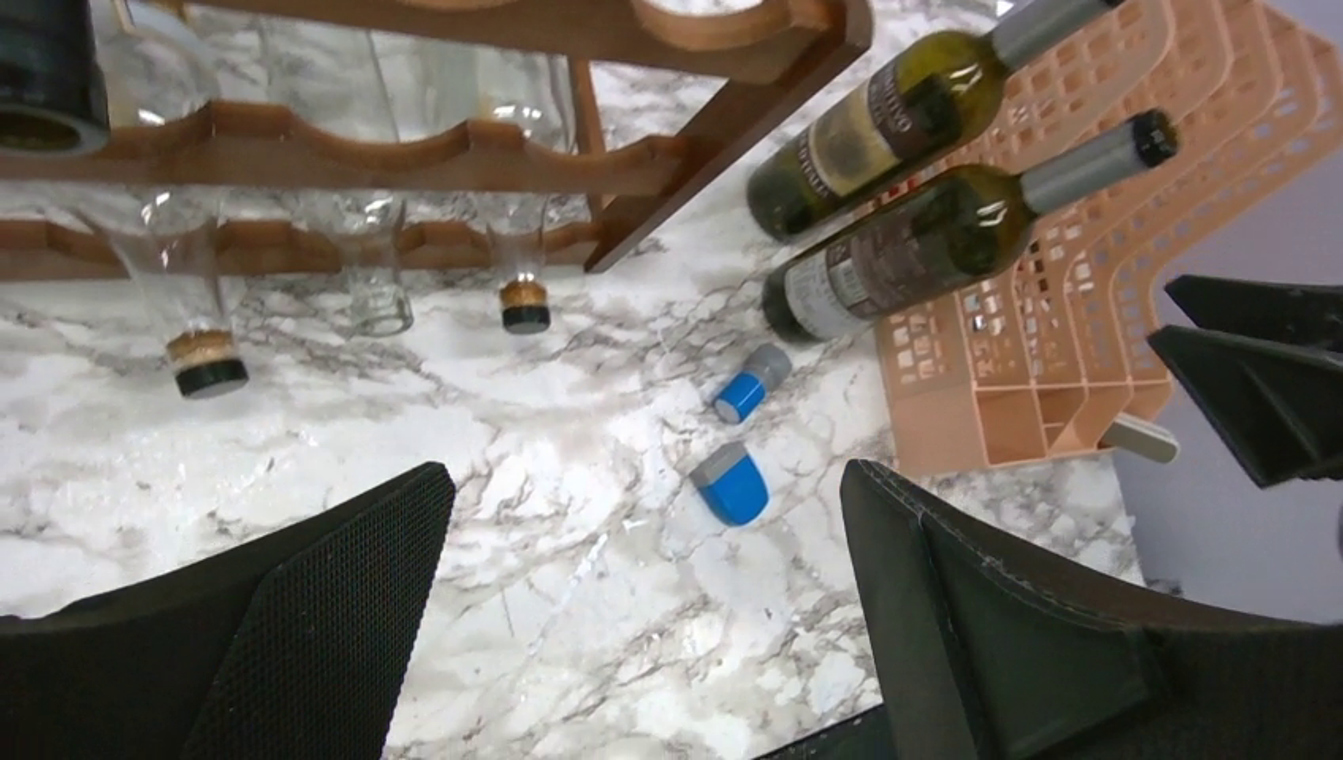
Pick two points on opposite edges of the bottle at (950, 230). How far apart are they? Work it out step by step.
True span ≈ 28.6 cm
Opposite edges: (763, 306), (1177, 139)
Span in the image = √((1177 - 763)² + (306 - 139)²) = 446 px
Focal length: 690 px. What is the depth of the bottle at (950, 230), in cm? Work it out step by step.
Depth = focal length · true span / span in the image = 690 · 28.6 / 446 = 44.2 cm
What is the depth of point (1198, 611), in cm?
7.2
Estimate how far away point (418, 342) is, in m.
0.41
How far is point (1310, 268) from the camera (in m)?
0.66
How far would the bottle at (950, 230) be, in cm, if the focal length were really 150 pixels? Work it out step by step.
Depth = focal length · true span / span in the image = 150 · 28.6 / 446 = 9.6 cm
